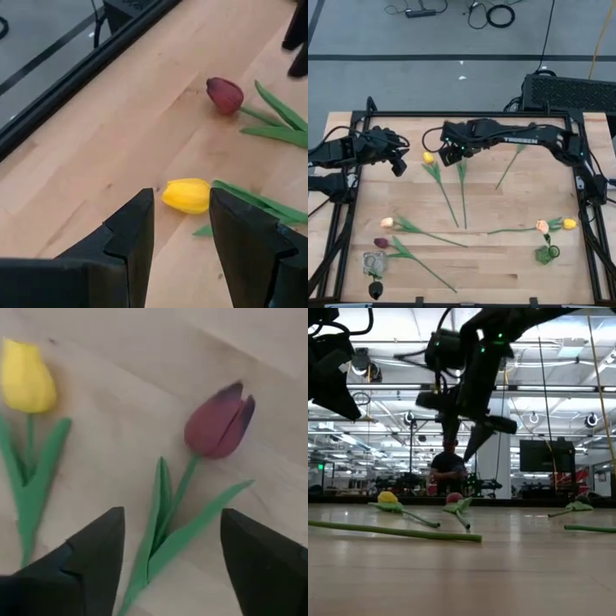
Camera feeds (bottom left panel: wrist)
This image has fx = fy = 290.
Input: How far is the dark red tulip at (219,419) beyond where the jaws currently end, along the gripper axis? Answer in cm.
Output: Roughly 6.4 centimeters.
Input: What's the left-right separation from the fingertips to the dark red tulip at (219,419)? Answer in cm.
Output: Right: 2.9 centimeters.
